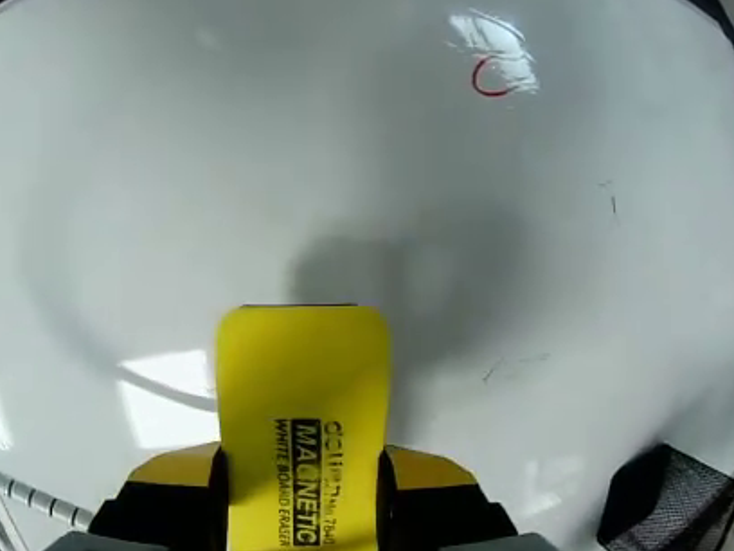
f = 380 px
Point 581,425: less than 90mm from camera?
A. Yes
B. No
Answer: B.
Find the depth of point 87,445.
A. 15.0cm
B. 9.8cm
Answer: A.
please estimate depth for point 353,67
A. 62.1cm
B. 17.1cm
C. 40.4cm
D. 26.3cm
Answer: B.
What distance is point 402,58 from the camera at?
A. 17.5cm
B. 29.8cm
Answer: A.
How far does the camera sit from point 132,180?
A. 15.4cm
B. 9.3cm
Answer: A.
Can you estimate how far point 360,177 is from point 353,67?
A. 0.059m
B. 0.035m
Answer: A.
